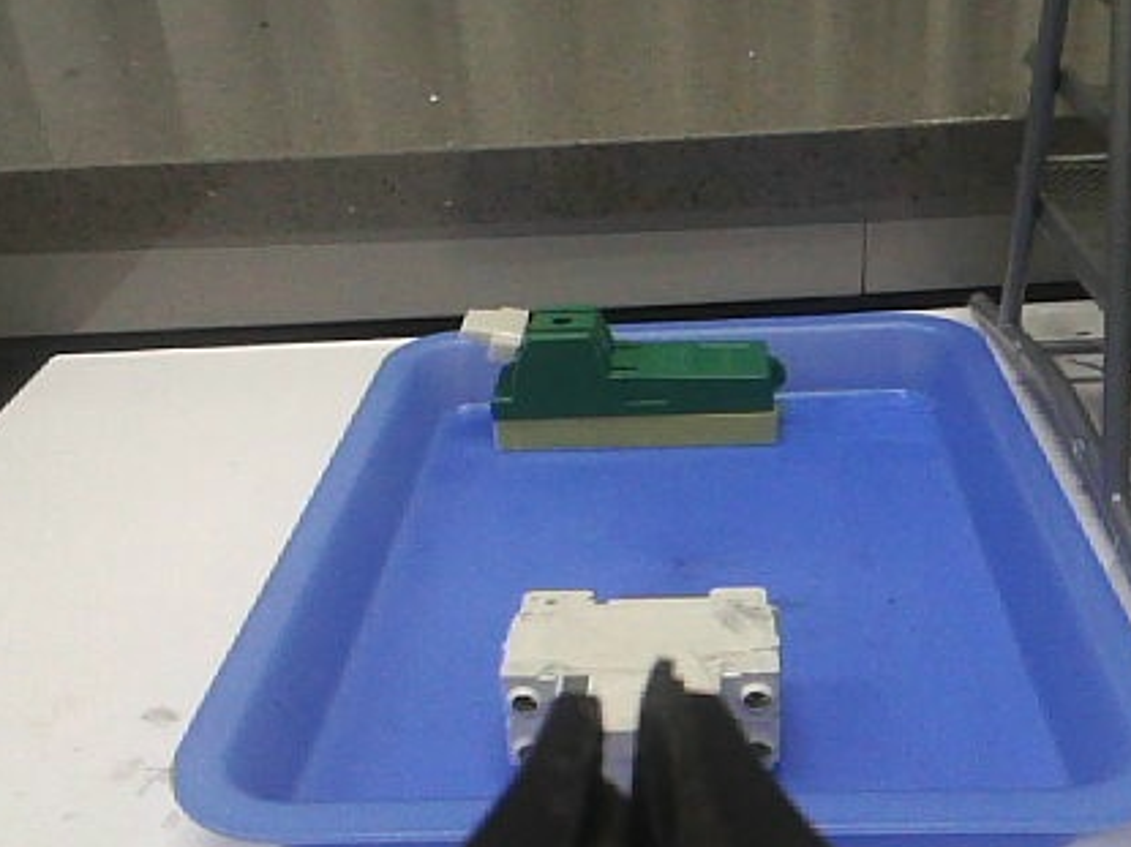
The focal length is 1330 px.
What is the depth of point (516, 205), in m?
0.66
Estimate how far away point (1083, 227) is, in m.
0.55
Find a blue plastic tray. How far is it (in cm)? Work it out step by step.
Location: (977, 701)
Edges: (262, 592), (1104, 579)
Size in pixels = sqrt((1104 - 262)**2 + (592 - 579)**2) = 842 px
Actual size ~ 25.7 cm
Depth = focal length * actual size / size in pixels = 1330 * 25.7 / 842 = 40.6 cm
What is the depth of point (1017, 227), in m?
0.59
